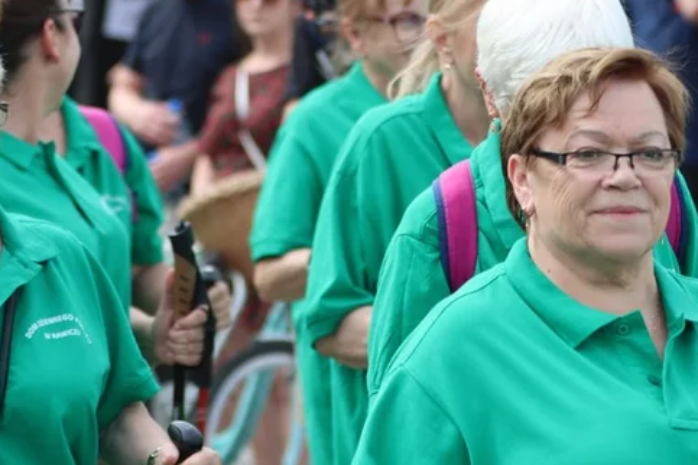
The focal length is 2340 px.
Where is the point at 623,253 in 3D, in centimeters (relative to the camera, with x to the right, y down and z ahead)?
(38, 3, 324)

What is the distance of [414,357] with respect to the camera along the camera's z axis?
328cm

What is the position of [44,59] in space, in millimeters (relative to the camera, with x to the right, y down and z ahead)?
(-649, -368, 5013)

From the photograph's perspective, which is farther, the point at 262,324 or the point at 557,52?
the point at 262,324

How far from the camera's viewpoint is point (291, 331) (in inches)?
340

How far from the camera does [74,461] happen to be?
4.26m

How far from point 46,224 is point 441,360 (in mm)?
1414

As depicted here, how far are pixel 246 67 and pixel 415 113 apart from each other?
13.3 feet

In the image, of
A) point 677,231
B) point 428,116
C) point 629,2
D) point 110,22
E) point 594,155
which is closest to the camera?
point 594,155

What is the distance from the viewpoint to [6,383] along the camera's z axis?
413cm

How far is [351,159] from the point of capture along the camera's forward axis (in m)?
4.82

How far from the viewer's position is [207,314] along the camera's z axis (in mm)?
5196

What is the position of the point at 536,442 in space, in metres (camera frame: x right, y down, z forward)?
(0.26, 0.29, 3.18)

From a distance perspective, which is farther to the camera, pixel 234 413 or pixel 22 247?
pixel 234 413

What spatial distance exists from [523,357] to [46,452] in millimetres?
1237

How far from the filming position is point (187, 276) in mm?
5058

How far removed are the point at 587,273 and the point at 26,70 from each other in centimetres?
202

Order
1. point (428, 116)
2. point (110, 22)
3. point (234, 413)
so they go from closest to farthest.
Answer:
point (428, 116) → point (234, 413) → point (110, 22)

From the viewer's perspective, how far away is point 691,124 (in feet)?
35.2

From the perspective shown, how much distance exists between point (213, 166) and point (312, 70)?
0.53 m

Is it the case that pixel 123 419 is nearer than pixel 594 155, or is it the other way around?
pixel 594 155

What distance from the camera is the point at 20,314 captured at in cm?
420

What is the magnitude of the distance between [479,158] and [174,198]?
5.92 m
